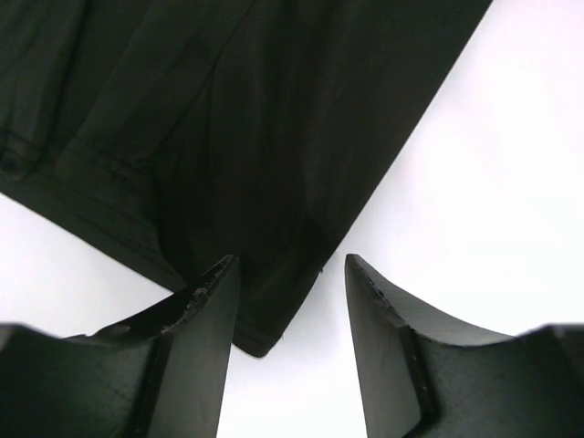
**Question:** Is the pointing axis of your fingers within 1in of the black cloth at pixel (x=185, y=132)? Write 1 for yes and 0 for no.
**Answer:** 0

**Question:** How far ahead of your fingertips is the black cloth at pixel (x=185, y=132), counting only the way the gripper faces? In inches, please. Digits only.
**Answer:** 1.6

